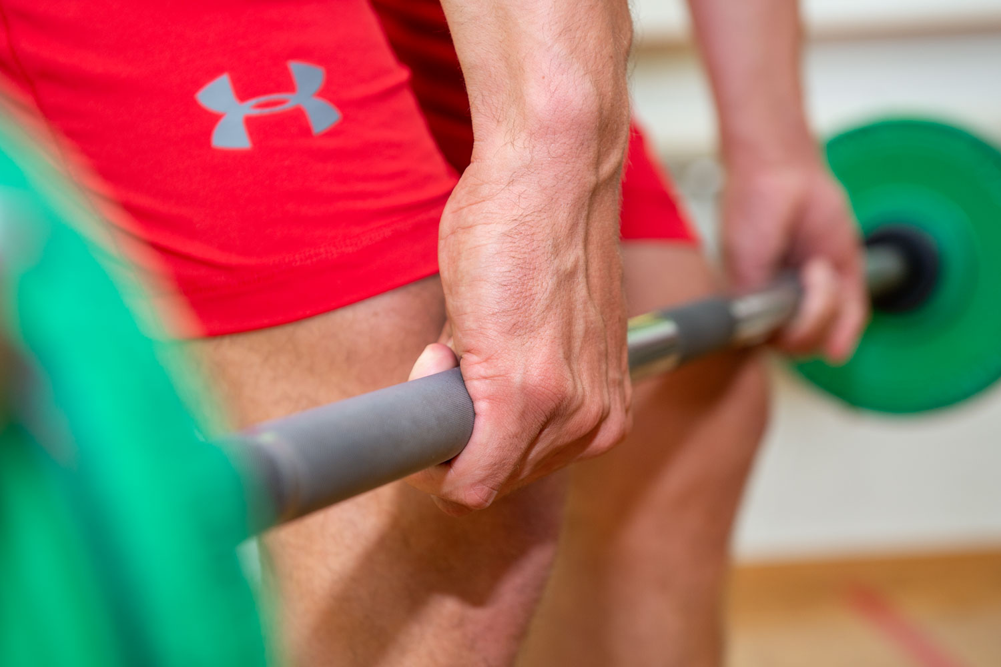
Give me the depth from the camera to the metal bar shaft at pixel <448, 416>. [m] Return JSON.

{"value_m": 0.718}

